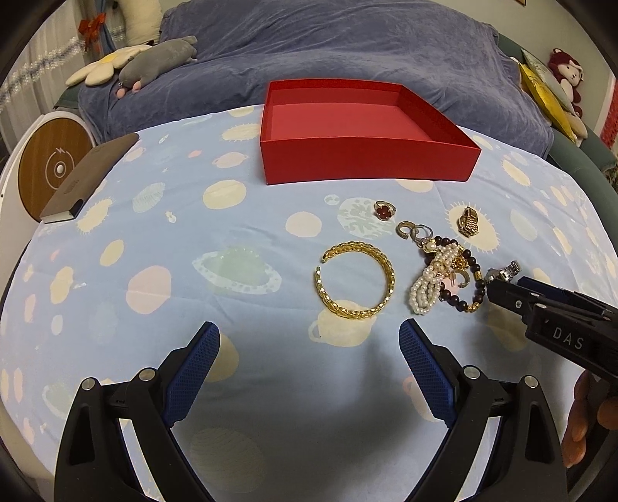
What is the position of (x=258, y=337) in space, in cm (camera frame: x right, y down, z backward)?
(-3.3, 4.9, -14.5)

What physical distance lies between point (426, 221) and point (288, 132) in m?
0.210

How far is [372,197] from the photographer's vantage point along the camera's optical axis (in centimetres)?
21.7

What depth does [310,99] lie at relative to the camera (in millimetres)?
348

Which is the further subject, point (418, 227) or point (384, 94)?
point (384, 94)

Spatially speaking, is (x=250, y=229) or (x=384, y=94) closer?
(x=250, y=229)

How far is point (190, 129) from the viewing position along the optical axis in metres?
0.312

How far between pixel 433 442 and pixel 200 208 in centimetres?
26.7

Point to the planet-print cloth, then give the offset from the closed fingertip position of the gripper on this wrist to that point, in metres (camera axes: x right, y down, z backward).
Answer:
(162, 247), offset (-0.132, -0.046, -0.053)

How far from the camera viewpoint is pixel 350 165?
216 mm

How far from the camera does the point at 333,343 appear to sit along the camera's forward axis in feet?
0.469

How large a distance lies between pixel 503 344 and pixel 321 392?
0.144 m

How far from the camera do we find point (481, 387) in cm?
5.8

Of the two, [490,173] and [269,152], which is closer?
[269,152]

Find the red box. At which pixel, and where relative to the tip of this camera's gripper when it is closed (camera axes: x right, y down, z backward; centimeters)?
(367, 161), offset (5.5, -12.9, -8.3)

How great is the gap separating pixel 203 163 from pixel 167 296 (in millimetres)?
175

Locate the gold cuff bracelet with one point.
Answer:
(357,279)

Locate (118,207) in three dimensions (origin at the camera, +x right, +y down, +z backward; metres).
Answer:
(-0.235, -0.064, -0.219)

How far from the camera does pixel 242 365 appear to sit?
0.438 feet

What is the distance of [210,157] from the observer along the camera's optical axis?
260 millimetres
